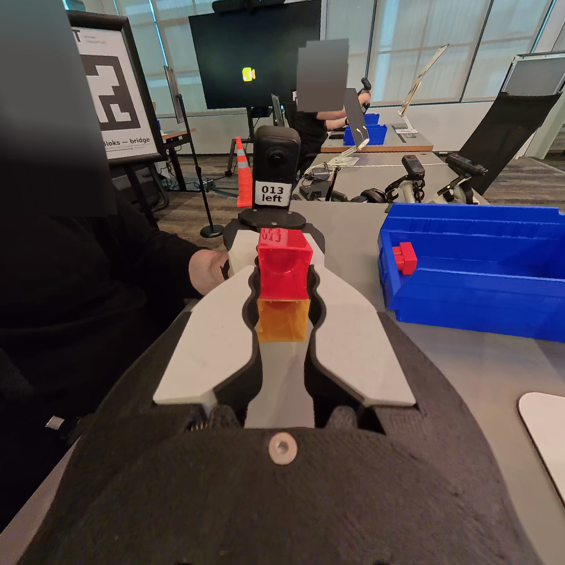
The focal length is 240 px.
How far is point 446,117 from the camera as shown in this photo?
398.2 cm

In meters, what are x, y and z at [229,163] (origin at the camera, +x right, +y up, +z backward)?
(-0.855, 1.907, -3.797)

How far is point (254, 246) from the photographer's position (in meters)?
0.21

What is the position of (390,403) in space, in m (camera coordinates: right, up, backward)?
(0.029, -0.032, -0.063)

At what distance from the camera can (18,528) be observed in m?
0.19

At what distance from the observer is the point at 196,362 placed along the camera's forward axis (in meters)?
0.07

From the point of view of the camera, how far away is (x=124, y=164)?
0.70 m

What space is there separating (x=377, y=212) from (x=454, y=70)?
4.96 metres

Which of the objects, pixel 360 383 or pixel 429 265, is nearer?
pixel 360 383

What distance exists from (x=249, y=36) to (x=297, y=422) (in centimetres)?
426.0

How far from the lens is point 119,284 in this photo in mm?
315

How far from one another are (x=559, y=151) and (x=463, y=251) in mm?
5543

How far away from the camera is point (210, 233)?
227.1 cm

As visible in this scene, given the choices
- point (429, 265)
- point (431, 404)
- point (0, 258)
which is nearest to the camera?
point (431, 404)

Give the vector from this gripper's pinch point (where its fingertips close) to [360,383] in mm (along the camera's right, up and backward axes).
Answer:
(21, -36, 77)

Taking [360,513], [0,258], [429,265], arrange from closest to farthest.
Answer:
[360,513]
[0,258]
[429,265]

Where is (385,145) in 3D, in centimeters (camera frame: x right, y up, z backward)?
(70.8, 94.4, -163.7)

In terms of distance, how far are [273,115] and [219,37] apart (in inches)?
87.79

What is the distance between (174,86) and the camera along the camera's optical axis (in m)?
1.68

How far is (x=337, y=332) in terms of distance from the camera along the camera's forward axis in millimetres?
84

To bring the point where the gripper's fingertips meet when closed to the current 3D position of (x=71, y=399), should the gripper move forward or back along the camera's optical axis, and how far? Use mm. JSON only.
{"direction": "forward", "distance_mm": 85}

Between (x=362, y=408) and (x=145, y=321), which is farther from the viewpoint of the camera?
(x=145, y=321)

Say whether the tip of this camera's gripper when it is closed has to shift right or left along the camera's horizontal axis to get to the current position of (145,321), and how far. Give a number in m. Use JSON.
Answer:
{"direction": "left", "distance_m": 0.191}

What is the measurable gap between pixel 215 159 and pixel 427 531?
18.567 ft

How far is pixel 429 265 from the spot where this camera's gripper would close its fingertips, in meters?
0.41

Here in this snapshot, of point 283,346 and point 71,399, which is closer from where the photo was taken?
point 71,399

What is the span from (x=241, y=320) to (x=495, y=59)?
5743 millimetres
